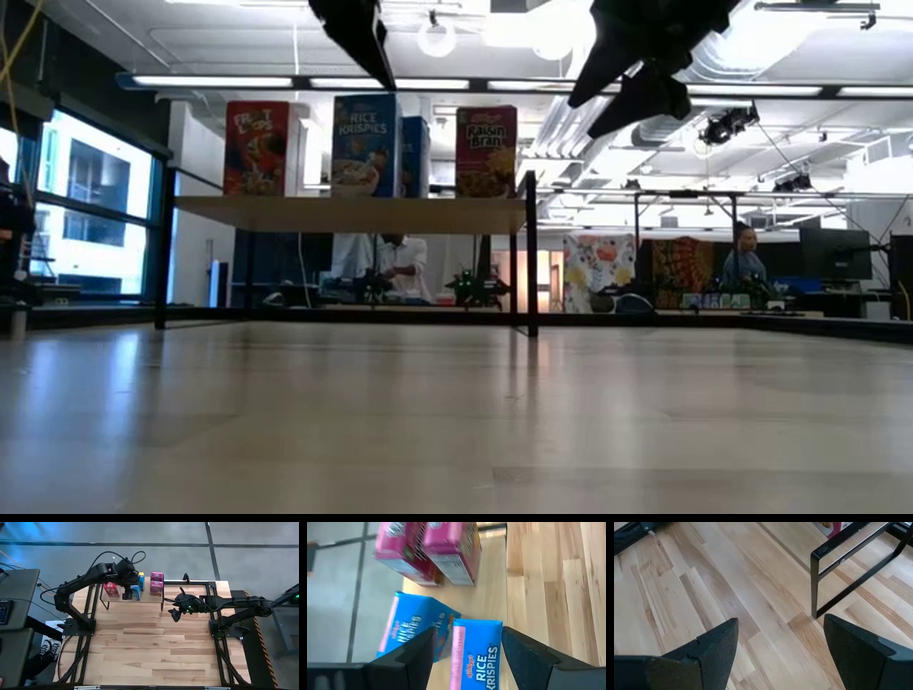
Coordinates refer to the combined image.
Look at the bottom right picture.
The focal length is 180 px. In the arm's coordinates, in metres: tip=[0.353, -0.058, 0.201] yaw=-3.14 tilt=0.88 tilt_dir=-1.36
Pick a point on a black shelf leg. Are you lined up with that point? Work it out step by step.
Black shelf leg: at (814, 582)
Going straight down, the gripper lands at: (802, 662)
Gap right in the image ≈ 0.028 m
Gap up in the image ≈ 0.067 m
Image right, in the arm's axes = (cos(yaw), sin(yaw)) = (cos(-3.14), sin(-3.14)) = (-1.000, -0.002)
Image up, in the arm's axes = (-sin(yaw), cos(yaw)) = (0.002, -1.000)
Move = gap right × image right + gap up × image up = 0.028 × (-1.000, -0.002) + 0.067 × (0.002, -1.000) = (-0.028, -0.067) m
New position = tip + move = (0.353, -0.058) + (-0.028, -0.067) = (0.325, -0.125) m
Distance to move = √((-0.028)² + (-0.067)²) = 0.073 m
Lined up (within 0.02 m)? 0.073 ≥ 0.02, so no
